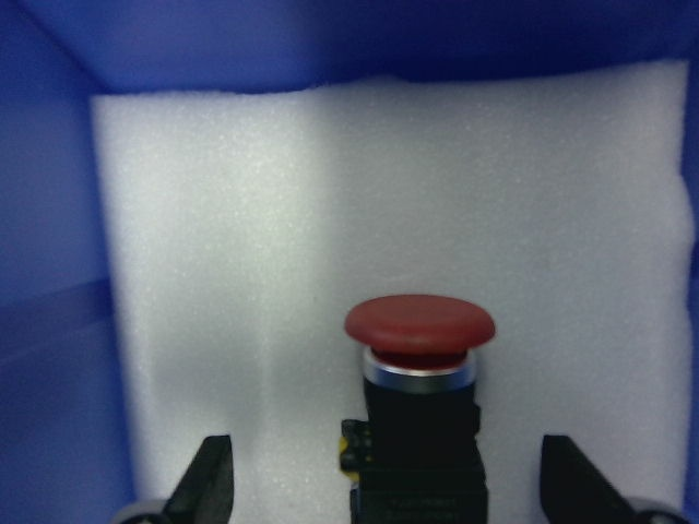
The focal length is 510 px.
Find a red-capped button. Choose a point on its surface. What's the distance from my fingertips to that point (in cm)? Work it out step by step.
Where the fingertips would meet: pixel (391, 445), depth ≈ 16.0 cm
Red-capped button: pixel (399, 324), depth ≈ 12.2 cm
Forward = object depth - fingertip depth = 12.2 - 16.0 = -3.8 cm
Right of the fingertips ≈ -0.1 cm
Down from the fingertips ≈ -4.3 cm
Distance = √(forward² + right² + down²) = √((-3.8)² + (-0.1)² + (-4.3)²) = 5.7 cm
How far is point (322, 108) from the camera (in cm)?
14.8
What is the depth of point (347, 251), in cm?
15.2
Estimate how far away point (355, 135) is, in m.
0.149
